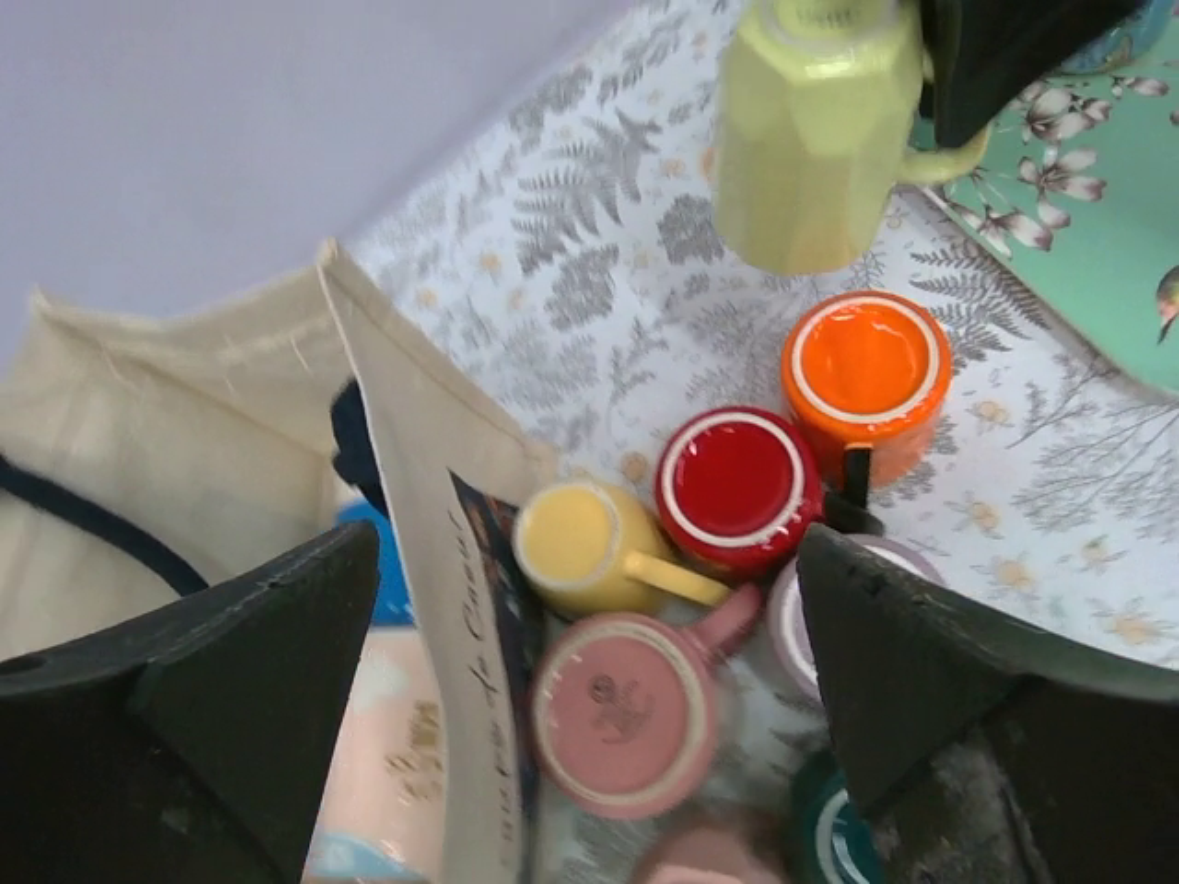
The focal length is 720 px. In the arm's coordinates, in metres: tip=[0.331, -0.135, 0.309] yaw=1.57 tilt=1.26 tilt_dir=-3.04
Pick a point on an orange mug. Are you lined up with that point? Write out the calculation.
Orange mug: pixel (866, 354)
Where the gripper would land if lowered vertically: (727, 650)
Offset right in the picture ≈ 0.081 m
Offset up in the picture ≈ 0.141 m
Picture right, in the arm's axes = (cos(yaw), sin(yaw)) = (cos(1.57), sin(1.57)) = (0.001, 1.000)
Picture up, in the arm's axes = (-sin(yaw), cos(yaw)) = (-1.000, 0.001)
Move = offset right · picture right + offset up · picture up = 0.081 · (0.001, 1.000) + 0.141 · (-1.000, 0.001) = (-0.141, 0.081) m
Goal = tip + move = (0.331, -0.135) + (-0.141, 0.081) = (0.190, -0.054) m
Distance to move = √((-0.141)² + 0.081²) = 0.163 m
Lined up (within 0.02 m)? 0.163 ≥ 0.02, so no
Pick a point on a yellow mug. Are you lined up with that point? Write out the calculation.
Yellow mug: pixel (592, 551)
Where the gripper would land if lowered vertically: (727, 650)
Offset right in the picture ≈ -0.059 m
Offset up in the picture ≈ 0.045 m
Picture right, in the arm's axes = (cos(yaw), sin(yaw)) = (cos(1.57), sin(1.57)) = (0.001, 1.000)
Picture up, in the arm's axes = (-sin(yaw), cos(yaw)) = (-1.000, 0.001)
Move = offset right · picture right + offset up · picture up = -0.059 · (0.001, 1.000) + 0.045 · (-1.000, 0.001) = (-0.045, -0.059) m
Goal = tip + move = (0.331, -0.135) + (-0.045, -0.059) = (0.286, -0.194) m
Distance to move = √((-0.045)² + (-0.059)²) = 0.074 m
Lined up (within 0.02 m)? 0.074 ≥ 0.02, so no
